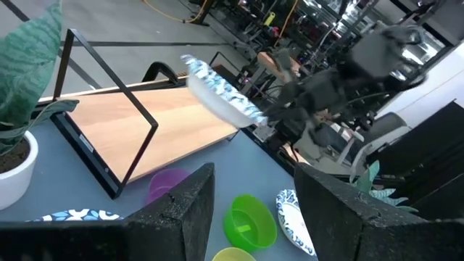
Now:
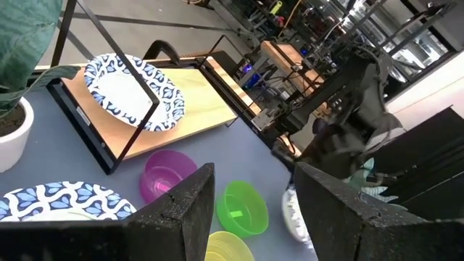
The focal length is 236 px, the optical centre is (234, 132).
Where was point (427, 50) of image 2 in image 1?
[423, 47]
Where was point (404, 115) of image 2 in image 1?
[408, 113]
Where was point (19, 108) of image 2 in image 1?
[24, 141]
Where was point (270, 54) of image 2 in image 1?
[267, 64]
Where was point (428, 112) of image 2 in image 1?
[432, 108]
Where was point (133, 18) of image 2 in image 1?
[132, 41]
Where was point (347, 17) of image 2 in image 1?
[340, 21]
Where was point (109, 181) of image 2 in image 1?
[114, 206]
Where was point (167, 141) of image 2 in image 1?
[169, 160]
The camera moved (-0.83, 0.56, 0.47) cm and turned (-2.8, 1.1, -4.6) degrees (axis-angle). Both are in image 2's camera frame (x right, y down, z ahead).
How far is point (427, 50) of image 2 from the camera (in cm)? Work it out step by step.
Match in image 1: (423, 47)
Lens distortion: small
Without the rotation = (423, 47) rotated by (2.8, -1.1, 4.6) degrees = (425, 51)
Disparity in x = 425 - 427 = -2 px, too small to triangulate
Depth ~ 319.8 cm
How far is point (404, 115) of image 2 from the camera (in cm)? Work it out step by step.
Match in image 1: (408, 113)
Lens distortion: small
Without the rotation = (408, 113) rotated by (2.8, -1.1, 4.6) degrees = (403, 115)
Disparity in x = 403 - 404 = -1 px, too small to triangulate
Depth ~ 300.8 cm
